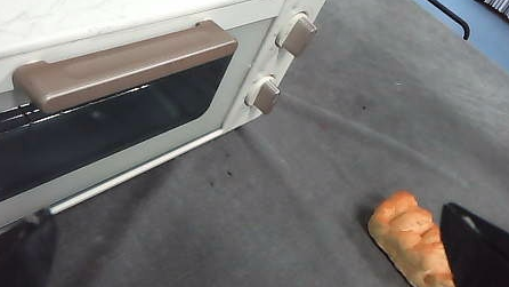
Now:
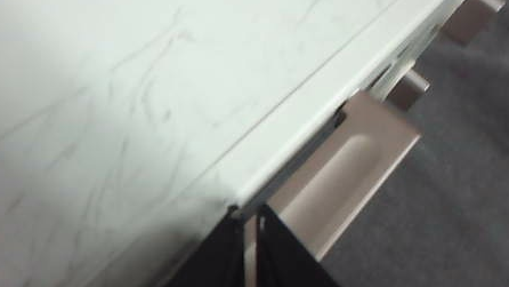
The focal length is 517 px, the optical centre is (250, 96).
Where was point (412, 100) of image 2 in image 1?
[272, 104]
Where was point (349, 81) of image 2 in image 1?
[202, 3]
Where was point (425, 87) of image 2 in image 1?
[277, 92]
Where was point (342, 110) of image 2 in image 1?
[198, 22]
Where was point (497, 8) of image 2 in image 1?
[312, 30]
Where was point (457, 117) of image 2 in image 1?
[312, 149]
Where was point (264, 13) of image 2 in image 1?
out of view
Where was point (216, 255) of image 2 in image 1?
on the gripper
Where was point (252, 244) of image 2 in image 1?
on the gripper
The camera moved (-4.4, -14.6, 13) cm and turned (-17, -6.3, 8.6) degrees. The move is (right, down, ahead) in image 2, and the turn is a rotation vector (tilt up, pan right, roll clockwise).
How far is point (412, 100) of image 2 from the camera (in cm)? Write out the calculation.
In image 1: (272, 104)
Lens distortion: small
With the camera's turn undone = (272, 104) rotated by (17, 6.3, -8.6) degrees = (321, -62)
Disparity in y = -62 − 100 = -162 px
Pixels from centre = -62 − 96 = -158 px
Depth = (focal length × move down − pixels from centre × move ahead) ÷ disparity = (517 × (-14.6) − (-158) × 13) ÷ (-162) = (-7548.2 − (-2054)) ÷ (-162) = -5494.2 ÷ (-162) = 33.9 cm
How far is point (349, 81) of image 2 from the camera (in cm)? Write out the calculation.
In image 1: (202, 3)
Lens distortion: small
With the camera's turn undone = (202, 3) rotated by (17, 6.3, -8.6) degrees = (230, -163)
Disparity in y = -163 − 81 = -244 px
Pixels from centre = -163 − 96 = -259 px
Depth = (focal length × move down − pixels from centre × move ahead) ÷ disparity = (517 × (-14.6) − (-259) × 13) ÷ (-244) = (-7548.2 − (-3367)) ÷ (-244) = -4181.2 ÷ (-244) = 17.1 cm
